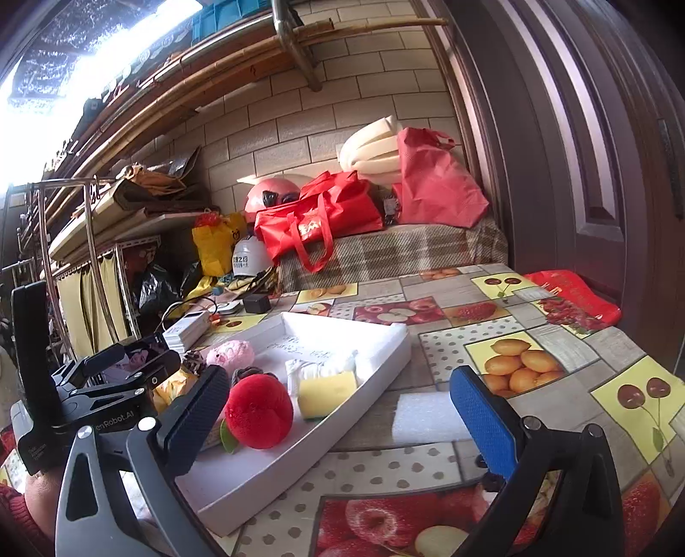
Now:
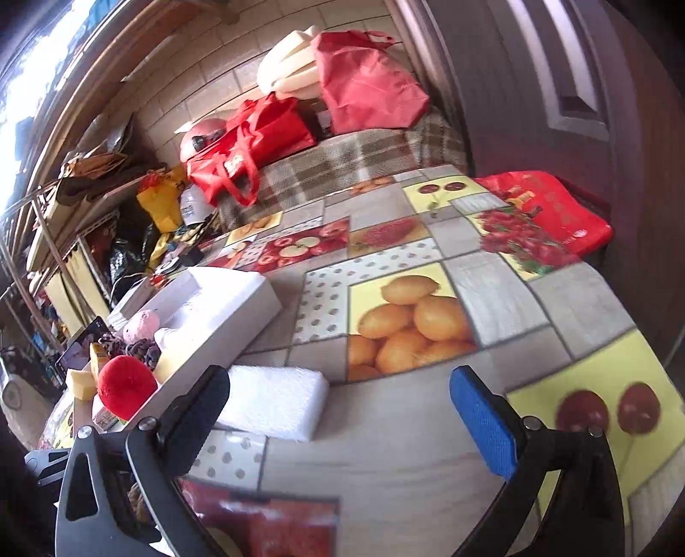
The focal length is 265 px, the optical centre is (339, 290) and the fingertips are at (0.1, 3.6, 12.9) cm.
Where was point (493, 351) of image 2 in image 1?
[575, 374]
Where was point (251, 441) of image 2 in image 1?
[438, 449]
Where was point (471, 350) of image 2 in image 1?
[564, 375]
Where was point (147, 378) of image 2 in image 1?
[290, 404]
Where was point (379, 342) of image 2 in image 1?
[506, 377]
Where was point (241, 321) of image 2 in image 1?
[395, 362]
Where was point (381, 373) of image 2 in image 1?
[516, 393]
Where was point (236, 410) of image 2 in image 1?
[426, 424]
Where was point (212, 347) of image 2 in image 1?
[374, 382]
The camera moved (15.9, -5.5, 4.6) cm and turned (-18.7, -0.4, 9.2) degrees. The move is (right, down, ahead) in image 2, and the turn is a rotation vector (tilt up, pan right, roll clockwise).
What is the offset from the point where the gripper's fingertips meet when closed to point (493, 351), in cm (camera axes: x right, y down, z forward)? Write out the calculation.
Same point in image 1: (575, 374)
Lens distortion: too large to triangulate
Estimated depth ≈ 15.1 cm
Right of the camera ≈ 10.3 cm
Down from the camera ≈ 4.0 cm
From the fingertips = (right, down, depth) − fingertips = (10.3, 4.0, 15.1) − (0.1, 3.6, 12.9) = (10.2, 0.4, 2.2) cm
If I closed now, would that point be between the fingertips? no
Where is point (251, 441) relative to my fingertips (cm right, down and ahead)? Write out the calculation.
Same point in image 1: (438, 449)
Lens distortion: too large to triangulate
Estimated depth ≈ 15.9 cm
Right of the camera ≈ -6.3 cm
Down from the camera ≈ 10.8 cm
From the fingertips = (right, down, depth) − fingertips = (-6.3, 10.8, 15.9) − (0.1, 3.6, 12.9) = (-6.4, 7.2, 3.0) cm
If I closed now, would that point be between the fingertips? no
